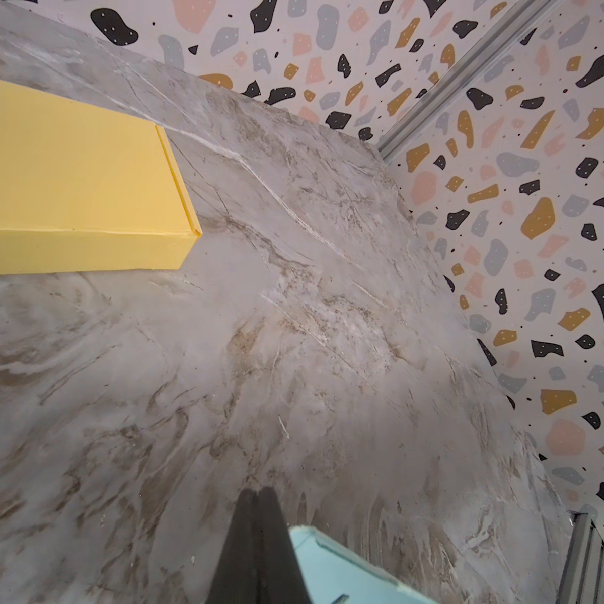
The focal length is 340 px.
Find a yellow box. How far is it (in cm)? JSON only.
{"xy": [49, 187], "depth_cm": 19.8}
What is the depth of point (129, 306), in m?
0.24
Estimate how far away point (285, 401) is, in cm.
29.3
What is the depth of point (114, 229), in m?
0.21
